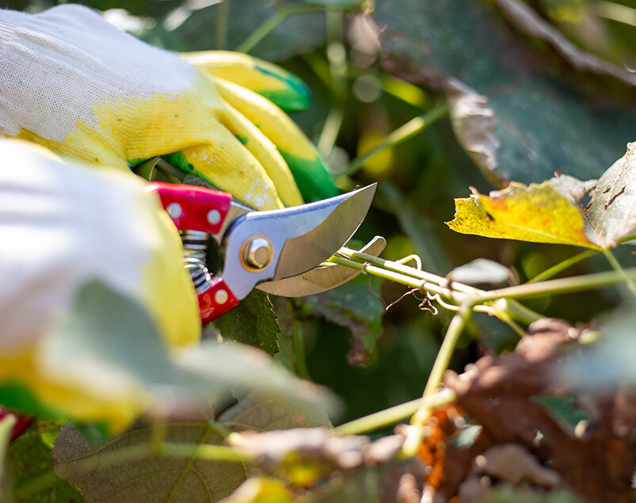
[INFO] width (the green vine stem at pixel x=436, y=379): 0.2 inches
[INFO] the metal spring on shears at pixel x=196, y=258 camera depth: 17.0 inches
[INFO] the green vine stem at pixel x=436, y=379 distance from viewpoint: 14.9 inches
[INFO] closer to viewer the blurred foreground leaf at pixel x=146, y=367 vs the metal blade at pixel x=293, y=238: the blurred foreground leaf
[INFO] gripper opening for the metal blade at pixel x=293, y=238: 1.2 inches
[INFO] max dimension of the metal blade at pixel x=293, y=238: 3.2 inches
